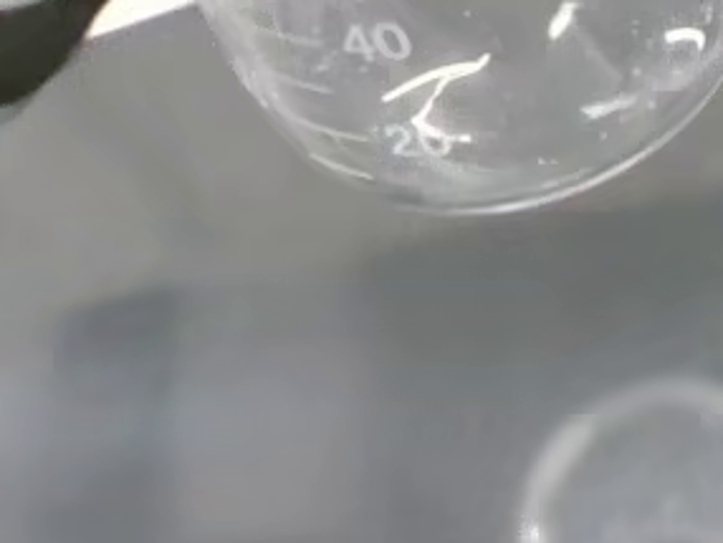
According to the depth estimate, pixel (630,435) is 262 mm from the camera.
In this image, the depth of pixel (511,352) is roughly 277 mm.
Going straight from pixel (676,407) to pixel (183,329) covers 96 mm.
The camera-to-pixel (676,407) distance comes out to 263 mm.
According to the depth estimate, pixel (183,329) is 299 mm from the camera.
